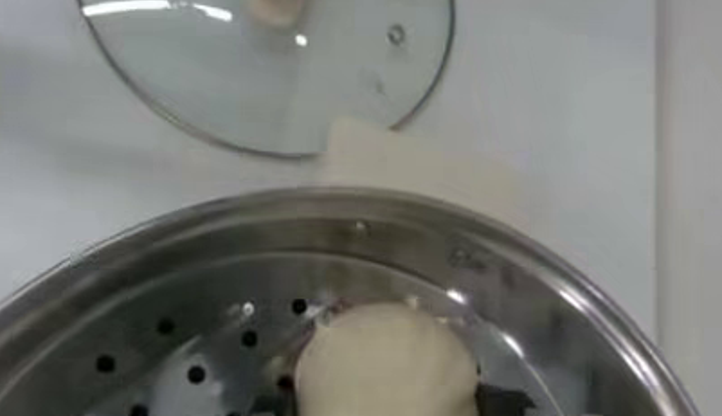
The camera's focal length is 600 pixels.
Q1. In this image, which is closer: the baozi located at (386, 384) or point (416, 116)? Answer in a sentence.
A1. Measured from the camera, the closer of the baozi located at (386, 384) and point (416, 116) is the baozi located at (386, 384).

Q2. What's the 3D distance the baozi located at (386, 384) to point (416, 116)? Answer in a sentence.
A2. A string stretched from the baozi located at (386, 384) to point (416, 116) would measure 27.4 centimeters.

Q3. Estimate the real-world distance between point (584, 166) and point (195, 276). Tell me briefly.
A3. Point (584, 166) and point (195, 276) are 37.8 centimeters apart.

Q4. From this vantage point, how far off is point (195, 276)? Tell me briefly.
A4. The depth of point (195, 276) is 22.8 centimeters.

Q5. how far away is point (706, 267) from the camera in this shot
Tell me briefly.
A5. Point (706, 267) has a depth from the camera of 47.9 centimeters.

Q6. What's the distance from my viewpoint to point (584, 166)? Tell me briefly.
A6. From the lens, point (584, 166) is about 50.3 centimeters away.

